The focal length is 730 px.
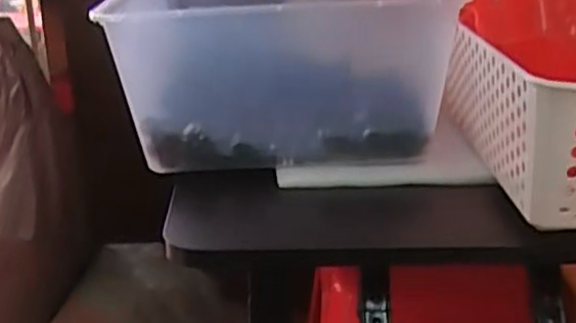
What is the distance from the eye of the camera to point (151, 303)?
114.9cm

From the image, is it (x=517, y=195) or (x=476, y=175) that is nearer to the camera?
(x=517, y=195)

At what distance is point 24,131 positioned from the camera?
3.373 feet

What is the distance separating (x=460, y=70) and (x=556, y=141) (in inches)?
7.66

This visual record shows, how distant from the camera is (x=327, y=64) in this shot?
605mm

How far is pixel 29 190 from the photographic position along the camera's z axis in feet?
3.477

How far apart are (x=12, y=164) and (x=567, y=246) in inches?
31.78

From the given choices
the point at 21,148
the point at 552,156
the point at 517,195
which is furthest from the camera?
the point at 21,148

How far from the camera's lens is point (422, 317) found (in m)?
0.861

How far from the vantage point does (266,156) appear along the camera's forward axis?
24.21 inches

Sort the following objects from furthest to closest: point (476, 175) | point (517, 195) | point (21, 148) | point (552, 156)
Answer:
point (21, 148) > point (476, 175) > point (517, 195) > point (552, 156)

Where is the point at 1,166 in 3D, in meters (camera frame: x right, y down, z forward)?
(-0.422, 0.007, 1.066)

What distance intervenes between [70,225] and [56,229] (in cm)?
2.0

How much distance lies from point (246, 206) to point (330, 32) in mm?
162

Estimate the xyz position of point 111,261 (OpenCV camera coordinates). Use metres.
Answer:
(-0.304, 0.171, 1.245)

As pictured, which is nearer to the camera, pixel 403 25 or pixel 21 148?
pixel 403 25

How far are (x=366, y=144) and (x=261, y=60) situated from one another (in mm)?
112

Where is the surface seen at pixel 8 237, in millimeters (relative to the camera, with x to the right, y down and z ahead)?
(-419, 114, 1085)

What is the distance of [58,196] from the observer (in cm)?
105.2

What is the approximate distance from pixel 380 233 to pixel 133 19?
0.264m

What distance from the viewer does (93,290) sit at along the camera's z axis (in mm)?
1209

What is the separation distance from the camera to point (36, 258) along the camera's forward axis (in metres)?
1.078

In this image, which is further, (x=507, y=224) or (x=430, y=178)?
(x=430, y=178)
